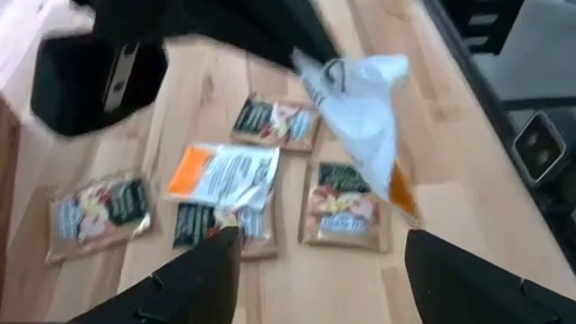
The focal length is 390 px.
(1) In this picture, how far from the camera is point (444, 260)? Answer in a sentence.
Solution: The depth is 8.4 cm.
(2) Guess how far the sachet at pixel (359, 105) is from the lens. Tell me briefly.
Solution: Close to 12.4 cm.
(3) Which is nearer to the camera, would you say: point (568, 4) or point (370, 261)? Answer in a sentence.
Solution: Point (370, 261) is closer to the camera.
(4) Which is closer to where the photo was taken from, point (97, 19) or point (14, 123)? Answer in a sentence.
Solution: It looks like point (97, 19) is nearer.
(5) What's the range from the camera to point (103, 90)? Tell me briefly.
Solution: 17.7 cm or so.
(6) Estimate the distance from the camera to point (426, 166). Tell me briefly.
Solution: Close to 32.6 cm.
